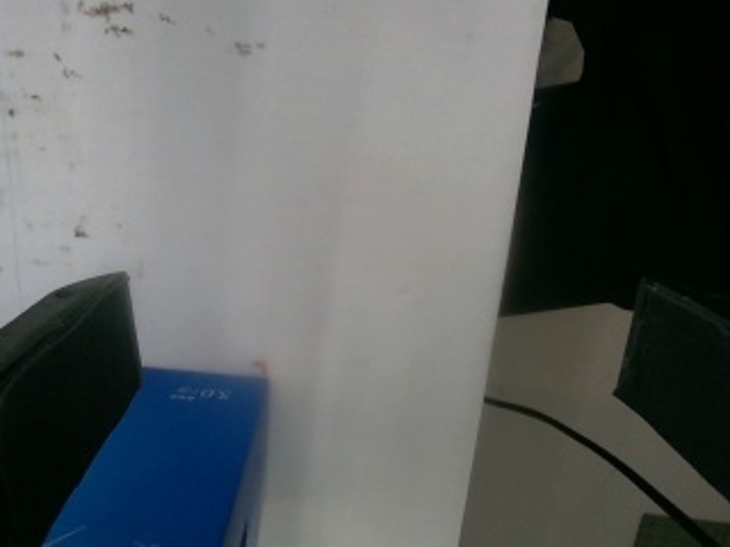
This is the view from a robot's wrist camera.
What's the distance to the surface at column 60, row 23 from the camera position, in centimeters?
25.6cm.
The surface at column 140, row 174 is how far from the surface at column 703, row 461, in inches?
11.1in.
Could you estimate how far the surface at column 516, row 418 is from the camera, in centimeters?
106.3cm.
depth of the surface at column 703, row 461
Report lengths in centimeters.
7.9cm.
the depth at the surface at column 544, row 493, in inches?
44.0in.
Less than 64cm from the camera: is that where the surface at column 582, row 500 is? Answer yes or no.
No.
